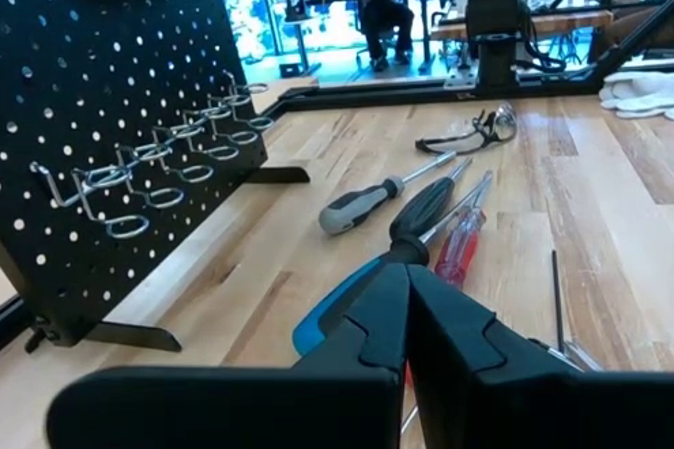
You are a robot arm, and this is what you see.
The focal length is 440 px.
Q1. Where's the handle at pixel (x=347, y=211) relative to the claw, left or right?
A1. left

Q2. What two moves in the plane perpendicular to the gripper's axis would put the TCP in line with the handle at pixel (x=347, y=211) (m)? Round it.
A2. left 0.03; down 0.09

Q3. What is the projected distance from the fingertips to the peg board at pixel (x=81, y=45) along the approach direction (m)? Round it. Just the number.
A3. 0.22

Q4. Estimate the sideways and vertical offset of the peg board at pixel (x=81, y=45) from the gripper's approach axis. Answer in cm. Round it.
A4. left 20; up 6

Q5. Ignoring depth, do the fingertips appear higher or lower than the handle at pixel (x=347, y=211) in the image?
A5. lower

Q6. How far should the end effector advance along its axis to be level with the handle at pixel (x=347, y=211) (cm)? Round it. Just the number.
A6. 29

